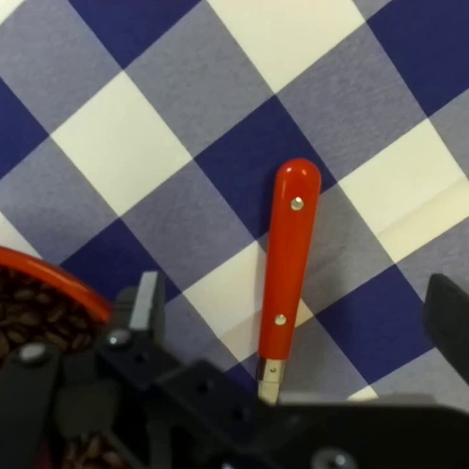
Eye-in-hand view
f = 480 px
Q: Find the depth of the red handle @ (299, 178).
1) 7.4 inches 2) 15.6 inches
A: 1
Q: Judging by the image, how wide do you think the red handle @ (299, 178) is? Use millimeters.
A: 16 millimeters.
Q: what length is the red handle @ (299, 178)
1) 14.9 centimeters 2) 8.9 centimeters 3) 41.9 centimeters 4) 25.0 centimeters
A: 2
